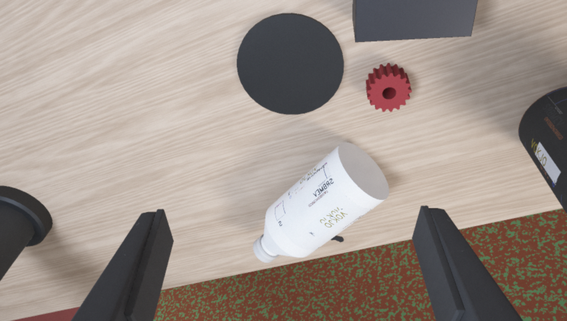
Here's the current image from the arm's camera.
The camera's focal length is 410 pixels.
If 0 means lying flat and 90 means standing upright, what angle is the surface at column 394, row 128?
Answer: around 0 deg
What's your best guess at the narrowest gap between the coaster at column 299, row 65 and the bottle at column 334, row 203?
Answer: around 0.039 metres
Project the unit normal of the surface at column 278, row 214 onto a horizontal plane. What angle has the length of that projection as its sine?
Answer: around 67 deg
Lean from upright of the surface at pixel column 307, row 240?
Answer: around 86 deg
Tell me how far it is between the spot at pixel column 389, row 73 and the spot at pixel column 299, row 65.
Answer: around 0.077 metres
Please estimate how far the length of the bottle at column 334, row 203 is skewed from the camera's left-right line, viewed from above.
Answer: around 52 deg
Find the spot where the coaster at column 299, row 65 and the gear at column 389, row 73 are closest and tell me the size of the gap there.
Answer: around 0.021 metres
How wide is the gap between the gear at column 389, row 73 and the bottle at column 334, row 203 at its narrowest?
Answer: around 0.048 metres
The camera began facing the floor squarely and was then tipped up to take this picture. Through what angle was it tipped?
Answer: around 38 deg
